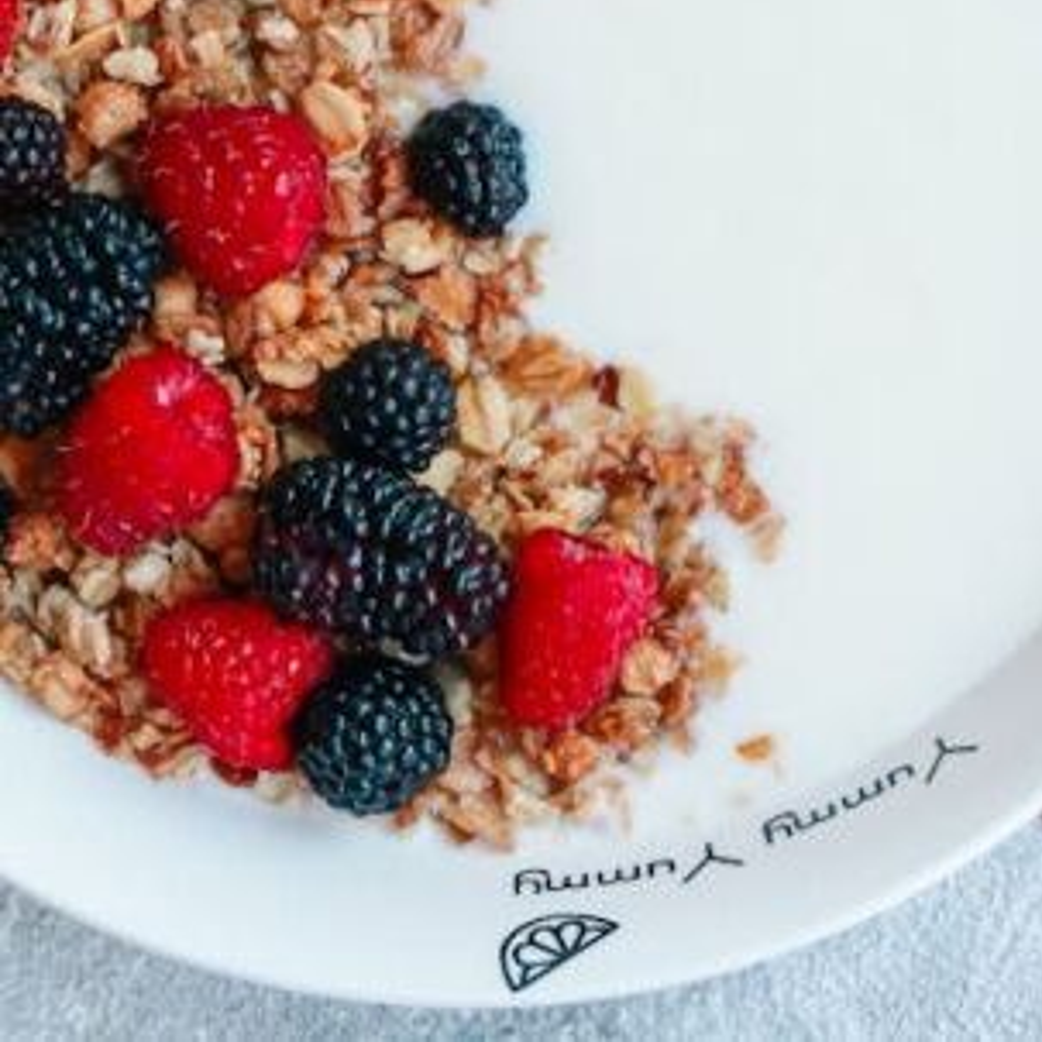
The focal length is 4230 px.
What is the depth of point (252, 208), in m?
0.465
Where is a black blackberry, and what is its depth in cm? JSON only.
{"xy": [376, 558], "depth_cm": 46.5}
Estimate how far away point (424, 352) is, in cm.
47.7
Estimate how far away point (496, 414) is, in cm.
48.0
